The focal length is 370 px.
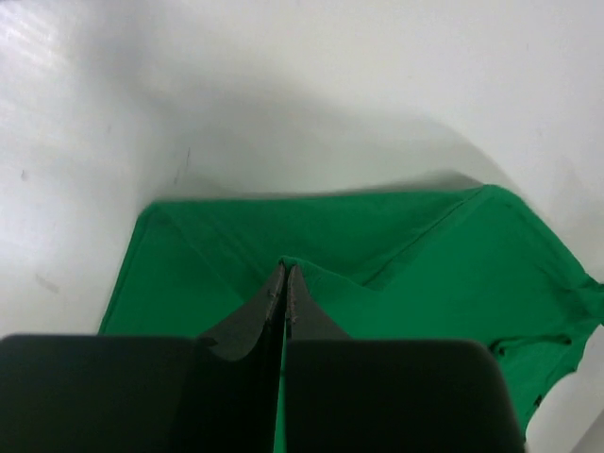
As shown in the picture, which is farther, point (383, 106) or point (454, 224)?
point (454, 224)

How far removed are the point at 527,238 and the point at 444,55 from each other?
0.688ft

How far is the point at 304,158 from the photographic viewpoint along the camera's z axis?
0.228 metres

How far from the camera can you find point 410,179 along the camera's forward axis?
10.66 inches

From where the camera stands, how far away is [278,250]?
0.805ft

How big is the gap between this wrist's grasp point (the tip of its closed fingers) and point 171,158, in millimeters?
95

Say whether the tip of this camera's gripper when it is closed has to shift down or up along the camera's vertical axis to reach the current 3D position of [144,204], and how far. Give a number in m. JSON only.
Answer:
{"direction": "up", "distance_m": 0.030}

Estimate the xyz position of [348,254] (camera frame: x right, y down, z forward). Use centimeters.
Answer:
(3.4, 1.8, 27.3)

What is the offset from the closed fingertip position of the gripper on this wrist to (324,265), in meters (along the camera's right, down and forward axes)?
(0.022, 0.009, 0.118)

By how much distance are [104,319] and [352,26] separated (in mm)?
220

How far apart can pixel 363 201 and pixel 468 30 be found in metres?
0.132

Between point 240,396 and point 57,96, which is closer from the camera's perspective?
point 240,396

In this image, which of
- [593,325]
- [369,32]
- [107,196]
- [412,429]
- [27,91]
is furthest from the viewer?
[593,325]

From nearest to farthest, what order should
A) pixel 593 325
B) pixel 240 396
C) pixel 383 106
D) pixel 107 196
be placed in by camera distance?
pixel 240 396 → pixel 107 196 → pixel 383 106 → pixel 593 325

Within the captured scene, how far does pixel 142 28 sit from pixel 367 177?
15.6 cm

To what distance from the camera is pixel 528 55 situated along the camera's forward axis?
274 millimetres

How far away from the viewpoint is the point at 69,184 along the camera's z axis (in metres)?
0.179

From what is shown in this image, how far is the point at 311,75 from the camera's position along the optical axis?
21.0cm

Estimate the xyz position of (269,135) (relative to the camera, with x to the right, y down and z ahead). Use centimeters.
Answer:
(-1.9, -5.4, 21.3)

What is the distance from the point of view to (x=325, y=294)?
0.277 meters

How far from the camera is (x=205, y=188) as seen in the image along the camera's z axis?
20.9 centimetres

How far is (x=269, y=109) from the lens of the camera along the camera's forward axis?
208mm

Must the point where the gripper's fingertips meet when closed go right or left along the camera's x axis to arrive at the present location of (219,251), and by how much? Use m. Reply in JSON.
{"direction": "left", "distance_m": 0.044}

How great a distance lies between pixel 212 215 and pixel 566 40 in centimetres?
30.1

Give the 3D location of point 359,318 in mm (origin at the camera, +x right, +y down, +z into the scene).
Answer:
(47, 72, 303)

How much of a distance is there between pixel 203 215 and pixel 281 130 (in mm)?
67
